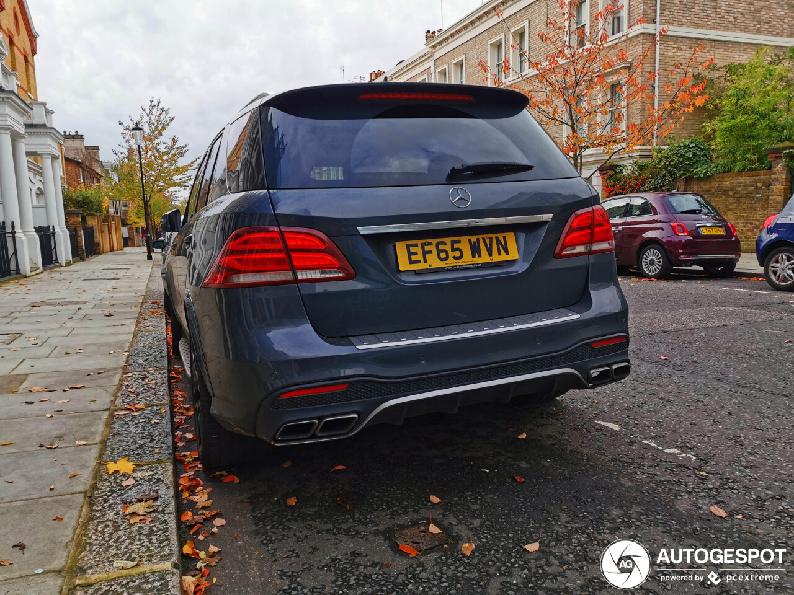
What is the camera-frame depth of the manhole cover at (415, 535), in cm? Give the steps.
Opposite edges: (388, 532), (450, 541)
True size parallel to the image plane ≈ 24.8 cm
Apparent size = √((450 - 388)² + (541 - 532)²) = 63 px
Focal length ≈ 610 px
Depth = focal length · true size / apparent size = 610 · 24.8 / 63 = 240.1 cm
